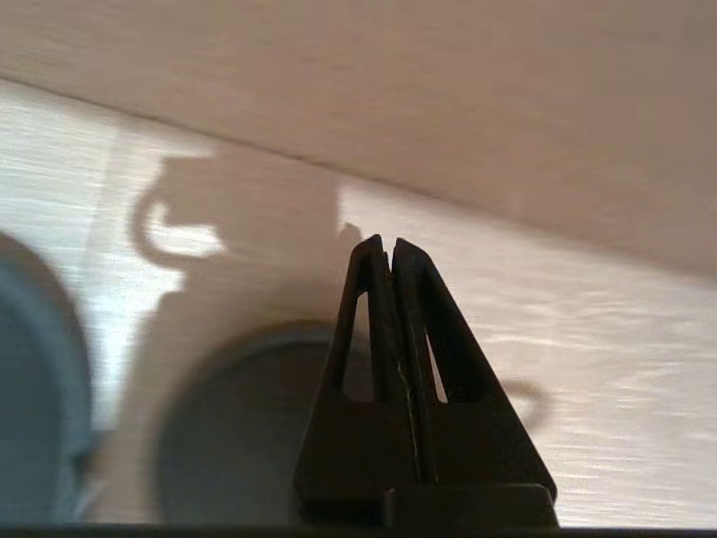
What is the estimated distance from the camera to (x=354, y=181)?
0.619 feet

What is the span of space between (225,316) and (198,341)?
1.3 cm

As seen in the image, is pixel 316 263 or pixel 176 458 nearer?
pixel 176 458

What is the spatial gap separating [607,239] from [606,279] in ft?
0.060

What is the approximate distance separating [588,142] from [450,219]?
81 mm

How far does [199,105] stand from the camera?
0.172 meters

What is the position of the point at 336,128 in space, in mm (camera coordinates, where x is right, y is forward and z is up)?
(-9, 187, 54)

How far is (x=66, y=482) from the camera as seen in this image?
0.472 ft

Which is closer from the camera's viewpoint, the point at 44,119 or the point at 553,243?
the point at 44,119

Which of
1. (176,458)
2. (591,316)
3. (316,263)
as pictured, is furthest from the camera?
(591,316)

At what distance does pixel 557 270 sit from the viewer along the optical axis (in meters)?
0.215

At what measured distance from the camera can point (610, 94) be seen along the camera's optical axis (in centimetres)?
22.8

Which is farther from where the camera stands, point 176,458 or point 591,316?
point 591,316

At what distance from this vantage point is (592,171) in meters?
0.223

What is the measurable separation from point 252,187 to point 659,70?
0.208 meters

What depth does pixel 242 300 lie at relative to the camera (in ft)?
0.575

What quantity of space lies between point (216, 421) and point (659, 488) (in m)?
0.208

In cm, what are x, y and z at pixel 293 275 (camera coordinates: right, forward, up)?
(-2.5, 18.1, -0.2)

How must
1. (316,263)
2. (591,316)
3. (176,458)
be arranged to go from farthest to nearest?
(591,316) > (316,263) > (176,458)

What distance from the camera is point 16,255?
153 millimetres

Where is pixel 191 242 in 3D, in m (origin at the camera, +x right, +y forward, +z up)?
(-0.059, 0.170, 0.009)

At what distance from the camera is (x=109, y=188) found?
16.2 centimetres

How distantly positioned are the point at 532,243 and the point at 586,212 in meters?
0.033
